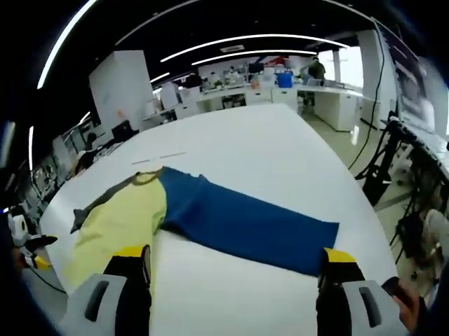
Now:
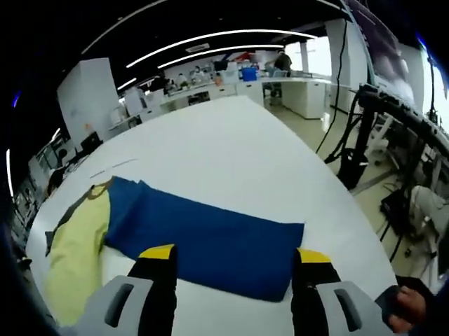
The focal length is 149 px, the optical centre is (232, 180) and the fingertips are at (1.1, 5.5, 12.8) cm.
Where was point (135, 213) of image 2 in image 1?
[197, 204]
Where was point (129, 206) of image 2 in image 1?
[189, 196]
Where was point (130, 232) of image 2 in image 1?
[192, 219]
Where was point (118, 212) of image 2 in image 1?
[176, 200]
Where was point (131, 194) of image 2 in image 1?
[189, 186]
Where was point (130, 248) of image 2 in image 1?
[192, 233]
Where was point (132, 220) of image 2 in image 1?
[194, 209]
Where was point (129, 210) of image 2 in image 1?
[191, 200]
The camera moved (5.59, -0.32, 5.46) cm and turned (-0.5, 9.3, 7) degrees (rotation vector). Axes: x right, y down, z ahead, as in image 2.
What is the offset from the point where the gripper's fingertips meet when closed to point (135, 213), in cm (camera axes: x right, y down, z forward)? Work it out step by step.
Same point in image 1: (197, 204)
Lens distortion: too large to triangulate
Depth: about 19.9 cm
Right of the camera: about -15.6 cm
Down from the camera: about 5.3 cm
Offset = (right, down, depth) - fingertips = (-15.6, 5.3, 19.9) - (1.1, 5.5, 12.8) = (-16.7, -0.2, 7.1) cm
Between the fingers? no
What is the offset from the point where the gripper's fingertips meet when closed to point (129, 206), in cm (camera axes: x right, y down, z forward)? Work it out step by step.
Same point in image 1: (189, 196)
Lens distortion: too large to triangulate
Depth: about 21.3 cm
Right of the camera: about -17.9 cm
Down from the camera: about 4.4 cm
Offset = (right, down, depth) - fingertips = (-17.9, 4.4, 21.3) - (1.1, 5.5, 12.8) = (-19.0, -1.1, 8.5) cm
Between the fingers? no
